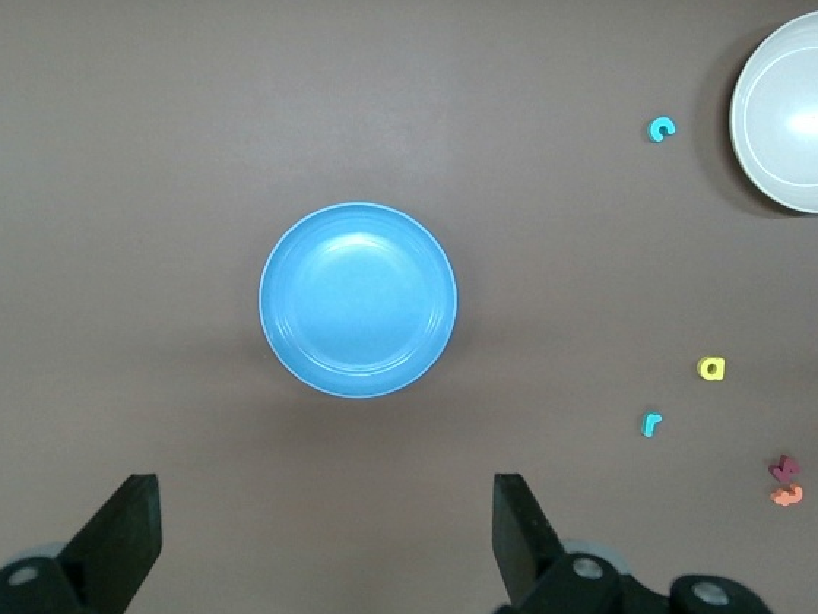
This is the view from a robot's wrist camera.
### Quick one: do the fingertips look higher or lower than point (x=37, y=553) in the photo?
The fingertips are higher in the photo.

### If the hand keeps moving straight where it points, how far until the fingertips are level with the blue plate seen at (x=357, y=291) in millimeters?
Approximately 423 mm.

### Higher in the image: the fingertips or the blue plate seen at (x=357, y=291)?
The blue plate seen at (x=357, y=291) is higher in the image.

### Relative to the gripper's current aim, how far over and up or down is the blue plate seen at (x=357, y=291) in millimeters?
Move 3 mm to the right and 5 mm up to align with the blue plate seen at (x=357, y=291).

